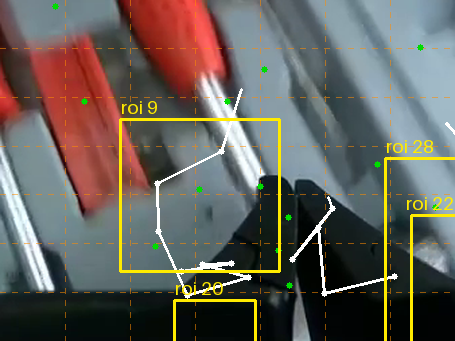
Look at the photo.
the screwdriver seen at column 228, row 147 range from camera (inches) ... 5
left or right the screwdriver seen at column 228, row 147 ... left
